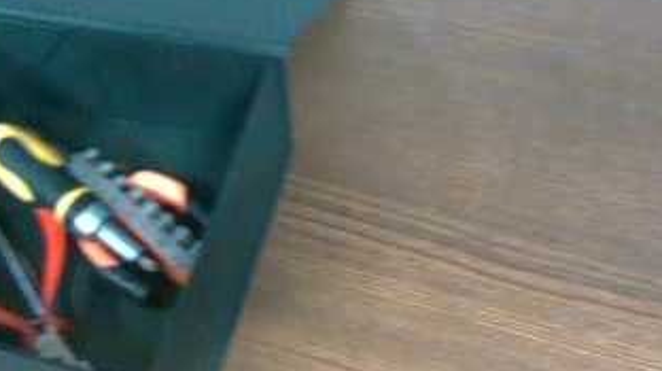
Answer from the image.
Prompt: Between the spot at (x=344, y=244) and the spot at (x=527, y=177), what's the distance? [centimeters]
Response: about 11.3 centimeters

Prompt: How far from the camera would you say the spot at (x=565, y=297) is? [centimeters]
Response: about 36.4 centimeters

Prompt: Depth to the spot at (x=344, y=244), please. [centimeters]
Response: about 38.4 centimeters

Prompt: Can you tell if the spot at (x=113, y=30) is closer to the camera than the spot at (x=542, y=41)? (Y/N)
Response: Y

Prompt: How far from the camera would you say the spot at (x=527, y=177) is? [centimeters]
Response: about 40.6 centimeters

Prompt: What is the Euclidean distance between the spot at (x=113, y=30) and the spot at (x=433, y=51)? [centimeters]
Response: about 20.5 centimeters

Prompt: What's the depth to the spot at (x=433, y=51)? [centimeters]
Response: about 46.2 centimeters

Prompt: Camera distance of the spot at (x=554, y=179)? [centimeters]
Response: about 40.6 centimeters

